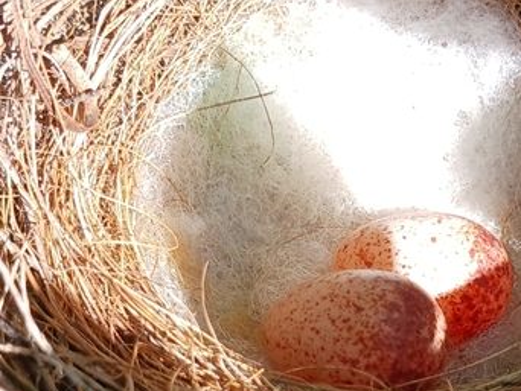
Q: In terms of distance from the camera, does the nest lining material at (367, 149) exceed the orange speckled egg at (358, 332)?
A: Yes.
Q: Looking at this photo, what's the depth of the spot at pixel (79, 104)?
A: 7.8 inches.
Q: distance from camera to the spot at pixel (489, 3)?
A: 8.7 inches.
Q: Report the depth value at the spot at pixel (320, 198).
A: 8.7 inches.
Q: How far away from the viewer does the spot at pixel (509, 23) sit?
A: 8.7 inches.
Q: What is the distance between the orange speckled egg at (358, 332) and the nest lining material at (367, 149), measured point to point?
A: 1.8 inches.
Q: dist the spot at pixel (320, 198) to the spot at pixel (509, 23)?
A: 1.3 inches.
